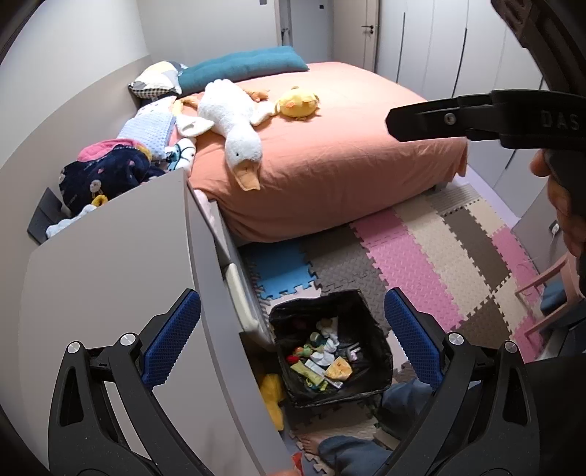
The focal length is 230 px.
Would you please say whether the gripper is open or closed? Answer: The gripper is open.
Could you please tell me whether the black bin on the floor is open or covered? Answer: Open at the top
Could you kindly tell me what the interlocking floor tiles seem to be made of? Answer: They seem to be made of foam.
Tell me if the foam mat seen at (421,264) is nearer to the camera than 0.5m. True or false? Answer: False
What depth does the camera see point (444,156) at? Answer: 1.024m
